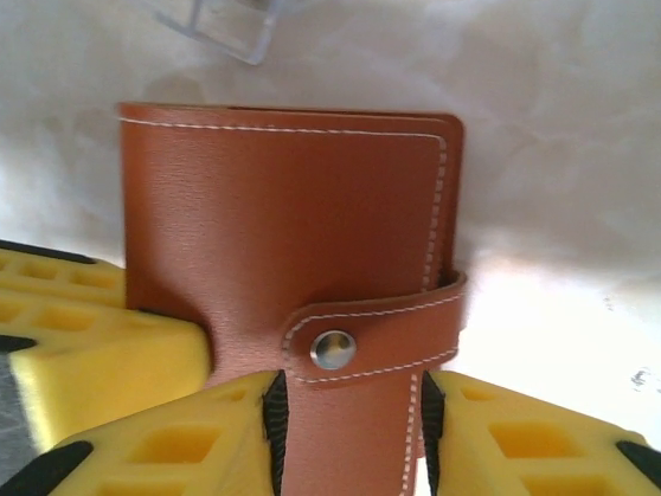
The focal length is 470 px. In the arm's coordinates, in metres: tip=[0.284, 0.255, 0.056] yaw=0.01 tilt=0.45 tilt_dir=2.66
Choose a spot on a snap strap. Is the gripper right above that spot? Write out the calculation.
Snap strap: pixel (376, 336)
Where the gripper would land: (387, 345)
Error right in the image ≈ -0.002 m
Error up in the image ≈ 0.002 m
Image right, in the arm's axes = (cos(yaw), sin(yaw)) = (cos(0.01), sin(0.01)) = (1.000, 0.010)
Image up, in the arm's axes = (-sin(yaw), cos(yaw)) = (-0.010, 1.000)
Move = error right × image right + error up × image up = -0.002 × (1.000, 0.010) + 0.002 × (-0.010, 1.000) = (-0.002, 0.002) m
Goal = tip + move = (0.284, 0.255) + (-0.002, 0.002) = (0.282, 0.257) m
Length of the move = √((-0.002)² + 0.002²) = 0.003 m
Lined up (within 0.02 m)? 0.003 < 0.02, so yes
